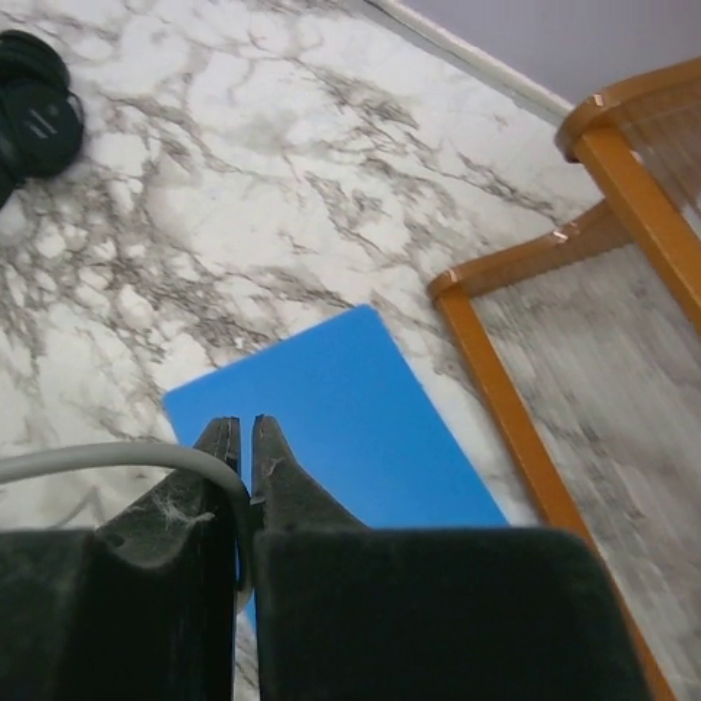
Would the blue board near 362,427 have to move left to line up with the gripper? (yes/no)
yes
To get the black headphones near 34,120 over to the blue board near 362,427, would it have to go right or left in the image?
right
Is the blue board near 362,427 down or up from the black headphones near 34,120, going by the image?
down
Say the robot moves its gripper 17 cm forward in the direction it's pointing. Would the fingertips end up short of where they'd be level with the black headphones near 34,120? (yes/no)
yes
